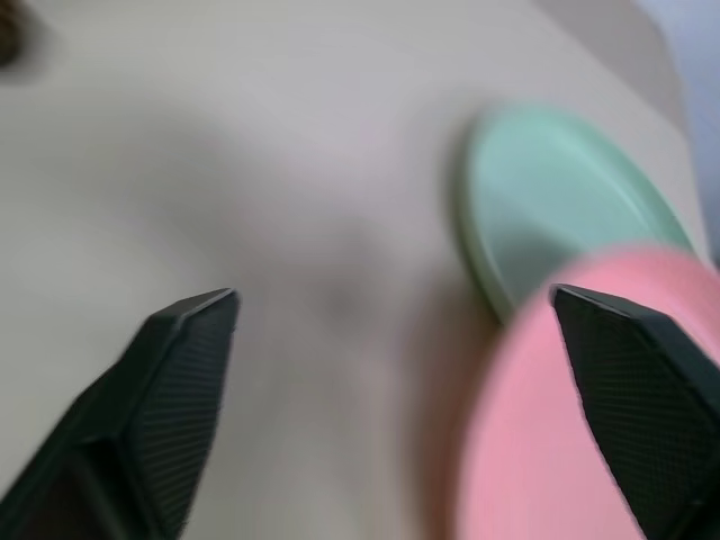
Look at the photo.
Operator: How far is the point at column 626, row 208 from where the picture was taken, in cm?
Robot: I'd estimate 34.5 centimeters.
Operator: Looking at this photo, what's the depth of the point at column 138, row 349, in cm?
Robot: The camera is 6.7 centimeters from the point at column 138, row 349.
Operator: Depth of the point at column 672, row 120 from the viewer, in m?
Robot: Looks like 0.509 meters.
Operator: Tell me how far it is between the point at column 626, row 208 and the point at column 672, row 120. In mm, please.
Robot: I'd say 259 millimeters.
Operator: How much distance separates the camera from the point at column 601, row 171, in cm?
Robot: Depth: 34.4 centimeters.
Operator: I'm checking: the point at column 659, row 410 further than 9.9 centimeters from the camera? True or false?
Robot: False
